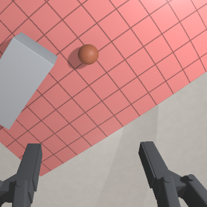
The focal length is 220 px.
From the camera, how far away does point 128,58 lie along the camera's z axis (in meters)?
0.450

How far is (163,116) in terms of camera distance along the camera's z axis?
5.031 feet

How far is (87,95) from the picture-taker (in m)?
0.483

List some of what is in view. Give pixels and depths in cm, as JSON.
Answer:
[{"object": "ball", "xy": [88, 54], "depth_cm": 40.1}, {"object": "box", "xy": [15, 80], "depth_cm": 39.0}]

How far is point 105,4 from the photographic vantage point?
15.66 inches

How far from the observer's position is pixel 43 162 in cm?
56.2

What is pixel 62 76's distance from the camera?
0.457 metres
